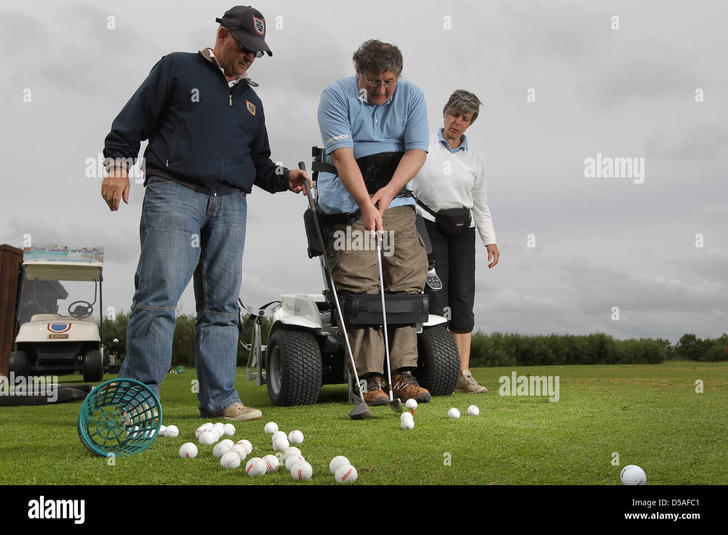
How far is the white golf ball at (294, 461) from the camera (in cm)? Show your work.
Opposite edges: (285, 467), (302, 456)
Actual span ≈ 6.1 cm
Span in the image = √((302 − 285)² + (467 − 456)²) = 20 px
Focal length ≈ 600 px
Depth = focal length × actual span / span in the image = 600 × 6.1 / 20 = 183.0 cm
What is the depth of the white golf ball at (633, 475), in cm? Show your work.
Opposite edges: (620, 475), (646, 475)
Actual span ≈ 6.8 cm
Span in the image = 646 − 620 = 26 px
Depth = focal length × actual span / span in the image = 600 × 6.8 / 26 = 156.9 cm
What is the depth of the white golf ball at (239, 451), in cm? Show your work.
Opposite edges: (231, 447), (246, 458)
Actual span ≈ 5.9 cm
Span in the image = √((246 − 231)² + (458 − 447)²) = 19 px
Depth = focal length × actual span / span in the image = 600 × 5.9 / 19 = 186.3 cm
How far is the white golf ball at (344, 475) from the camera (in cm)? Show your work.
Opposite edges: (334, 474), (357, 474)
Actual span ≈ 6.3 cm
Span in the image = 357 − 334 = 23 px
Depth = focal length × actual span / span in the image = 600 × 6.3 / 23 = 164.3 cm
